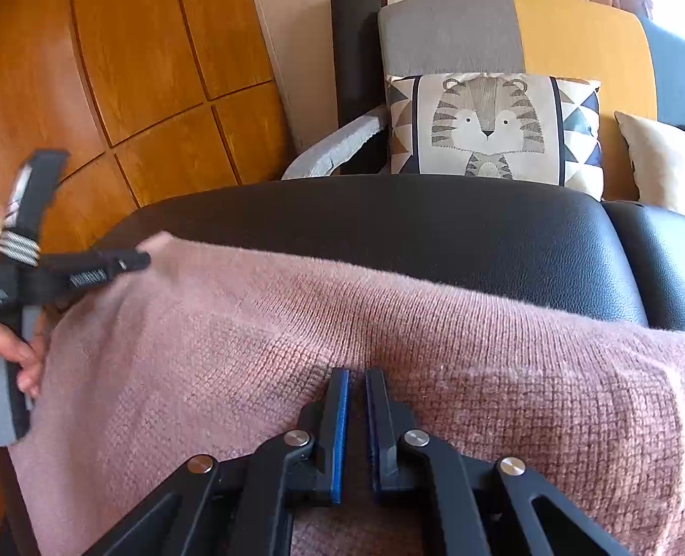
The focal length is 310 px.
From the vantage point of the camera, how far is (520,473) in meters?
0.055

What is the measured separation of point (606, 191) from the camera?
49.0 centimetres

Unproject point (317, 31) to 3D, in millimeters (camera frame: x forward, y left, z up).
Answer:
(866, 102, 891)

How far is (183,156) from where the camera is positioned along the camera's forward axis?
2.575ft

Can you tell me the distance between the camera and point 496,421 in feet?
0.291

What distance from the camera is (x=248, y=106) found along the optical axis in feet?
3.179

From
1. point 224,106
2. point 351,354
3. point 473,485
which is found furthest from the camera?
point 224,106

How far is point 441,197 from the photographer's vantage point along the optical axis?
0.887 ft

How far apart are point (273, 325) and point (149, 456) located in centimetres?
9.1

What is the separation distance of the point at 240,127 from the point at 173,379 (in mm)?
1042

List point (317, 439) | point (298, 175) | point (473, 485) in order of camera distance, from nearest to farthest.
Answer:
1. point (473, 485)
2. point (317, 439)
3. point (298, 175)

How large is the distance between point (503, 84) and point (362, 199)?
1.665ft

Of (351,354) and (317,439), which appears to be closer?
(317,439)

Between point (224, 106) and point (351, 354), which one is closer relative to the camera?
point (351, 354)

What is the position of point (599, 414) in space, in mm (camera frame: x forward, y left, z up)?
(74, -90, -47)

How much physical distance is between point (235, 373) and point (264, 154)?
3.662 ft

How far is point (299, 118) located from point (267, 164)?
244 millimetres

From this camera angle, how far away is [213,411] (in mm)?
118

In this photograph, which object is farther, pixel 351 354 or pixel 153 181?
pixel 153 181

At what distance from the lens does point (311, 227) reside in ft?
0.918

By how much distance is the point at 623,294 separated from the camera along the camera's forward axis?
0.445ft

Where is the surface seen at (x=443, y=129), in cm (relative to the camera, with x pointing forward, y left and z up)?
(58.7, -21.0, 31.9)

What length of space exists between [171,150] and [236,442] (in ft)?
2.914
